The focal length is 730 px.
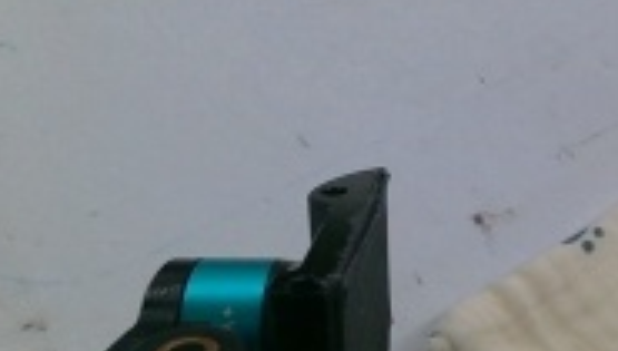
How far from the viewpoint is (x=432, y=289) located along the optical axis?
0.618 ft

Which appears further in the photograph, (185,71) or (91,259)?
(185,71)

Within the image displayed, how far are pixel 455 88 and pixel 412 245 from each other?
0.066 metres

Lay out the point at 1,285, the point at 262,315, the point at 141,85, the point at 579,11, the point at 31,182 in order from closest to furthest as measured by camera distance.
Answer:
the point at 262,315, the point at 1,285, the point at 31,182, the point at 141,85, the point at 579,11

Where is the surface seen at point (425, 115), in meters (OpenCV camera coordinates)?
(0.037, -0.019, 0.229)

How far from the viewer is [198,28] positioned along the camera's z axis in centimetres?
25.3

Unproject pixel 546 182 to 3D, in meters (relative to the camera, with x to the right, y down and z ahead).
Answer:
(0.072, 0.002, 0.212)

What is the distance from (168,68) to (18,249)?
73mm

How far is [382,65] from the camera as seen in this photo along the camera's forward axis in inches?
9.58

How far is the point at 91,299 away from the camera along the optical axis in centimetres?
18.8

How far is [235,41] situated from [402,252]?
0.097 m

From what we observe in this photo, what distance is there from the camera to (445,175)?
21.3 cm

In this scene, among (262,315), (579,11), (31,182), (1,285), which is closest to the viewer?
(262,315)

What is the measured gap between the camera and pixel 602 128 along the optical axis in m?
0.226

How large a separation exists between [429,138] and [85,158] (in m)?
0.098

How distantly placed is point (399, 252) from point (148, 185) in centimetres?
7.1

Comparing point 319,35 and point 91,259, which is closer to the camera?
point 91,259

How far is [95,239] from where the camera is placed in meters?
0.199

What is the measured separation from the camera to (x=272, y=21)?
0.839 feet

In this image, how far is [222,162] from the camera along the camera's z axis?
21.6 centimetres

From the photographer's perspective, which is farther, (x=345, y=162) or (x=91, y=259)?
(x=345, y=162)

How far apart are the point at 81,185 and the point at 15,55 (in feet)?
0.190

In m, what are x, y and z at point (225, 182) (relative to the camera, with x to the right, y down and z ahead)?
(-0.022, 0.002, 0.211)
